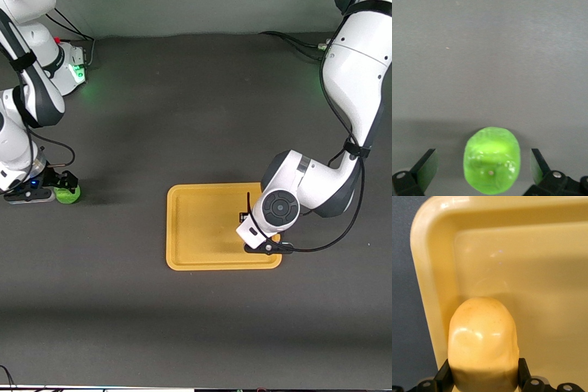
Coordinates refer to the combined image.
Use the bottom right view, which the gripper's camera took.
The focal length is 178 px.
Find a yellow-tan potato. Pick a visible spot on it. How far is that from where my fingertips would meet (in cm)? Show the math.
Where the fingertips would meet: at (486, 374), depth ~ 16.4 cm
Yellow-tan potato: at (482, 338), depth ~ 12.8 cm
Forward = object depth - fingertip depth = 12.8 - 16.4 = -3.6 cm
Right of the fingertips ~ 0.0 cm
Down from the fingertips ~ -4.0 cm
Straight-line distance = sqrt(forward**2 + right**2 + down**2) = sqrt((-3.6)**2 + 0.0**2 + (-4.0)**2) = 5.4 cm
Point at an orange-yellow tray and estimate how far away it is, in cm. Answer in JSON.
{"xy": [569, 287], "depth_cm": 17.1}
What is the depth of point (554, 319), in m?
0.183
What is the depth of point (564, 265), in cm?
16.4
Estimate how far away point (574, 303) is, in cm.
17.6
